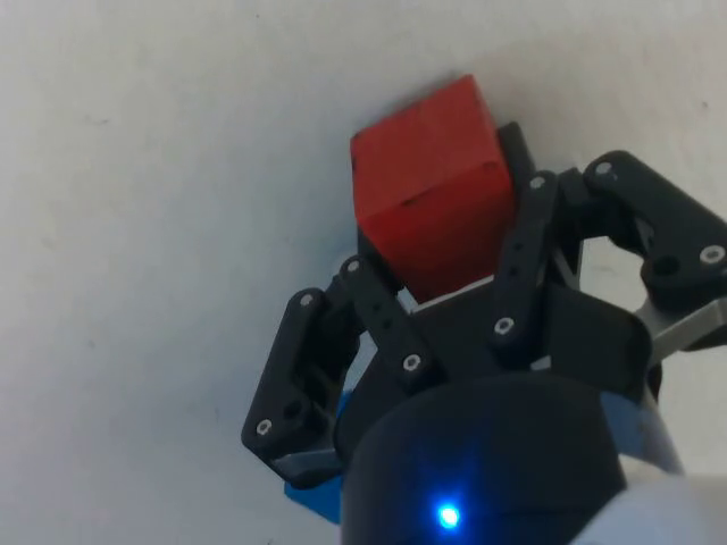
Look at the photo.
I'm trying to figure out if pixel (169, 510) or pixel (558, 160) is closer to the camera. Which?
pixel (558, 160)

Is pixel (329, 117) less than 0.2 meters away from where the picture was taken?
no

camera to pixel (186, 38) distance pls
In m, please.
roughly 0.240 meters

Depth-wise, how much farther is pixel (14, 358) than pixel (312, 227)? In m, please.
roughly 0.058 meters

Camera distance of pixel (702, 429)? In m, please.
roughly 0.430 meters

